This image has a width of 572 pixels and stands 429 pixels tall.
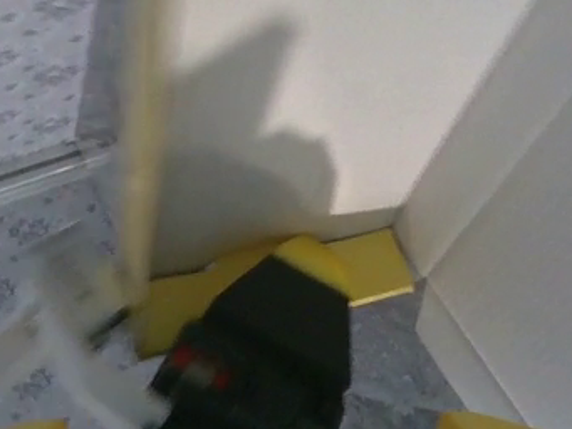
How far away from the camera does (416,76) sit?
0.758 feet

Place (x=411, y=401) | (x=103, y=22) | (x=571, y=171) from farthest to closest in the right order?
1. (x=103, y=22)
2. (x=411, y=401)
3. (x=571, y=171)

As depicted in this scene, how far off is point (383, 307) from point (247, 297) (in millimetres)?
136

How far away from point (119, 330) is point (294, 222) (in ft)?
0.273

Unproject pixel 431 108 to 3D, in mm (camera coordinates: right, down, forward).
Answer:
(55, -40, 251)

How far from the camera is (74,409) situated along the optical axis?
75.3 cm

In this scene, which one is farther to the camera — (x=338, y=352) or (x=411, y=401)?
(x=411, y=401)

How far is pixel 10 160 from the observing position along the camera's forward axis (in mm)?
787

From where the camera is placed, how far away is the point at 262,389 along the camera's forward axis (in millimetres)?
209

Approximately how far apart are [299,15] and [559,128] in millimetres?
102

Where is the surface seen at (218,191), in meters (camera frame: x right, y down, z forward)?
(-0.024, -0.008, 0.233)

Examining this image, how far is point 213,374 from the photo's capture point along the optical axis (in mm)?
209

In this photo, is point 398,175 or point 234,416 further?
point 398,175

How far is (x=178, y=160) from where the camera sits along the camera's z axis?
8.23 inches

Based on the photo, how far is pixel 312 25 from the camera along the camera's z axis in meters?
0.189

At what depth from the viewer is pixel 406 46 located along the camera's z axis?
0.215 m

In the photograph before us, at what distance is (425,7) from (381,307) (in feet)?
0.636

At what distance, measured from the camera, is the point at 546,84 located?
0.225m

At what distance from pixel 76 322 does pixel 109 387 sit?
0.025 meters

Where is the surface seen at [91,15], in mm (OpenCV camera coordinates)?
(-179, -183, 589)

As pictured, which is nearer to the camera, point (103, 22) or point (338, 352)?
point (338, 352)

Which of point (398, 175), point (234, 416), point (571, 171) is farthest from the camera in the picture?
point (398, 175)

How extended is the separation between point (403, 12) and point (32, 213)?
0.709m
